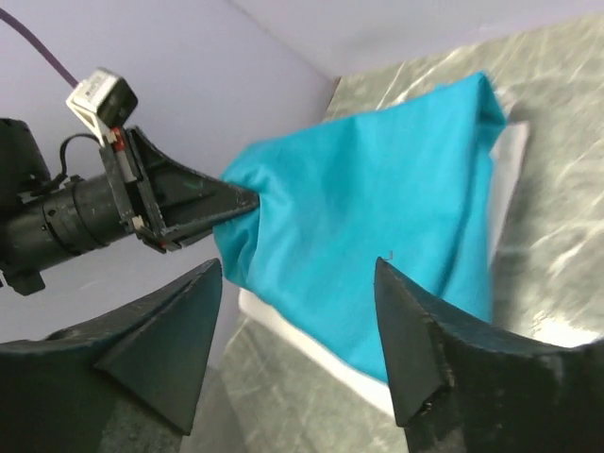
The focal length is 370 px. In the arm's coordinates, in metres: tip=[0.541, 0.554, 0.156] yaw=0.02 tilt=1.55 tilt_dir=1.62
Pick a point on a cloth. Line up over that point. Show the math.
Cloth: at (389, 183)
Going straight down, the gripper lands at: (477, 342)
Error right in the image: about -0.009 m
Error up in the image: about 0.104 m
Image right, in the arm's axes = (cos(yaw), sin(yaw)) = (cos(0.02), sin(0.02)) = (1.000, 0.020)
Image up, in the arm's axes = (-sin(yaw), cos(yaw)) = (-0.020, 1.000)
Move = error right * image right + error up * image up = -0.009 * (1.000, 0.020) + 0.104 * (-0.020, 1.000) = (-0.011, 0.104) m
New position = tip + move = (0.541, 0.554) + (-0.011, 0.104) = (0.530, 0.658) m
Length of the move = sqrt((-0.011)^2 + 0.104^2) = 0.105 m
Lined up before the move (within 0.02 m)? 0.105 >= 0.02, so no
